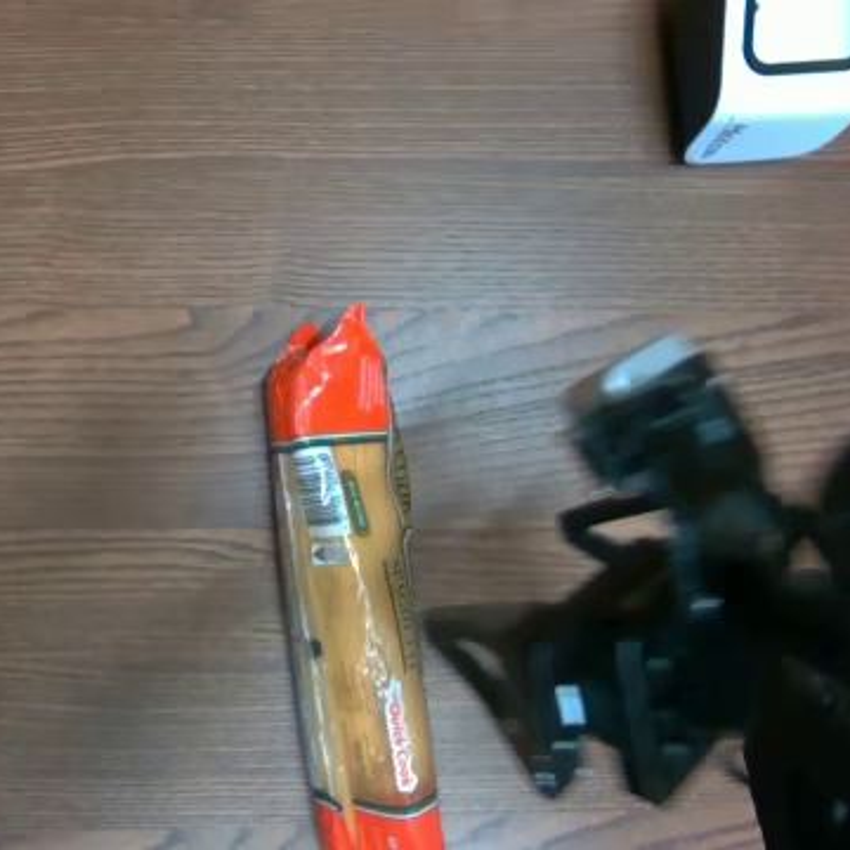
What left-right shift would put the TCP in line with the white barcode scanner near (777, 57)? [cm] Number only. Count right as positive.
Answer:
23.0
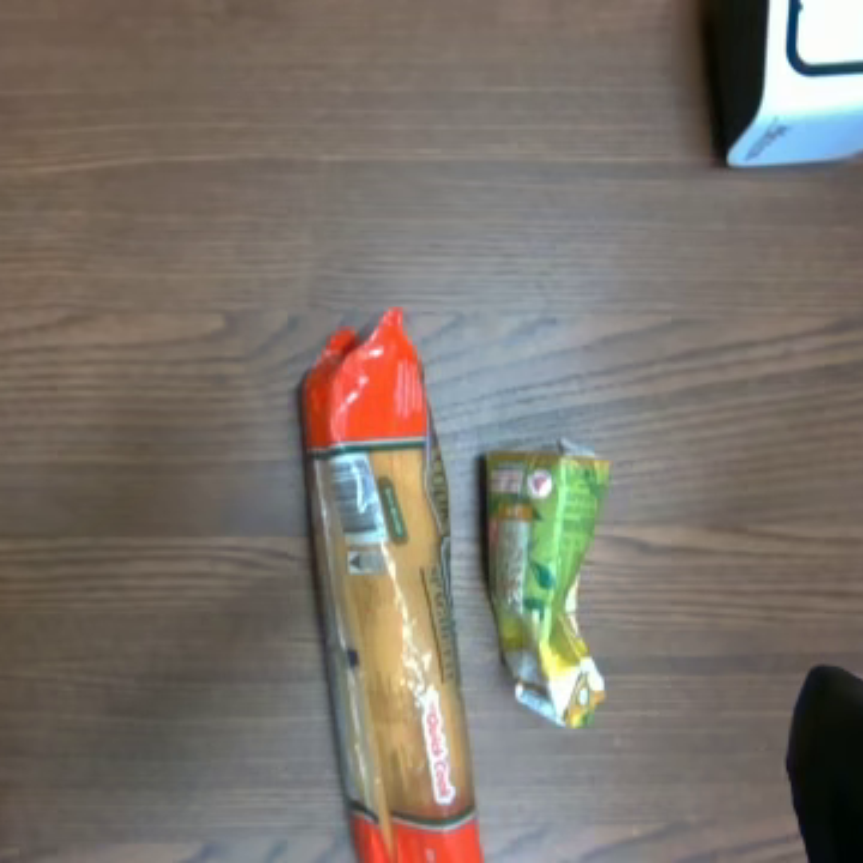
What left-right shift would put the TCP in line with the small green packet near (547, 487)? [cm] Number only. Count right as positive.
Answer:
8.5
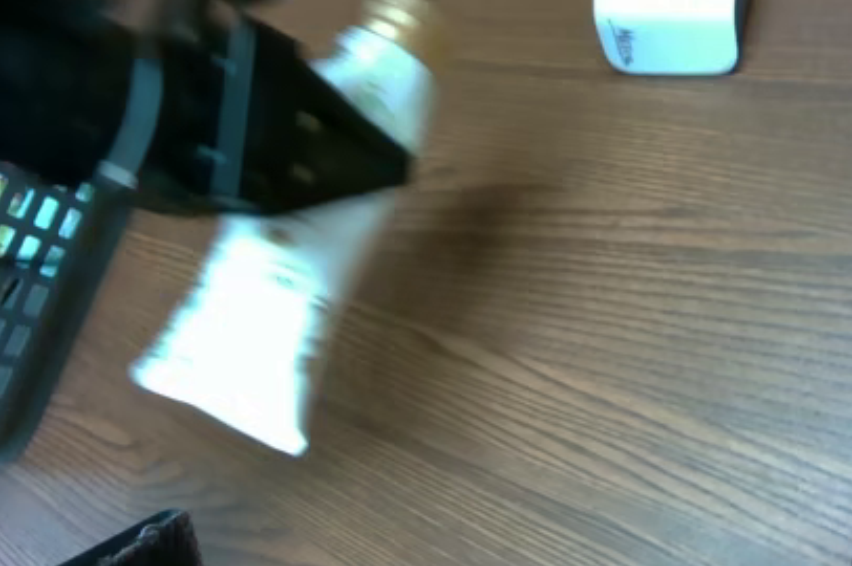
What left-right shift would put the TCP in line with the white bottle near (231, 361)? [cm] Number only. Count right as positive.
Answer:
-12.9
